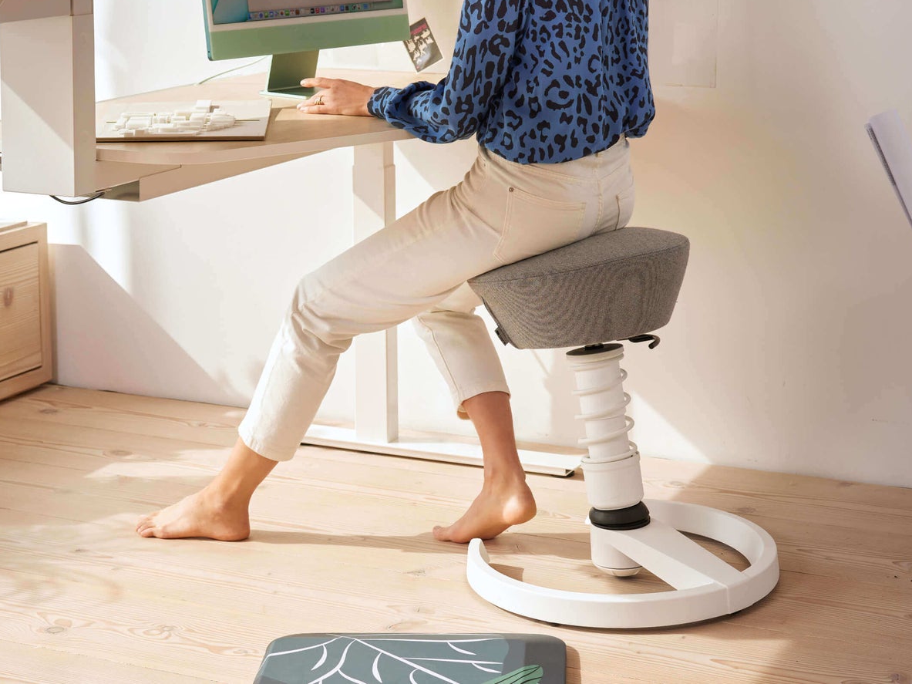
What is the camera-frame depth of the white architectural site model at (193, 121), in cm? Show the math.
Opposite edges: (104, 119), (268, 119)
Actual size across the view ≈ 23.4 cm
Apparent size = 268 - 104 = 164 px
Focal length ≈ 1540 px
Depth = focal length · actual size / apparent size = 1540 · 23.4 / 164 = 219.7 cm
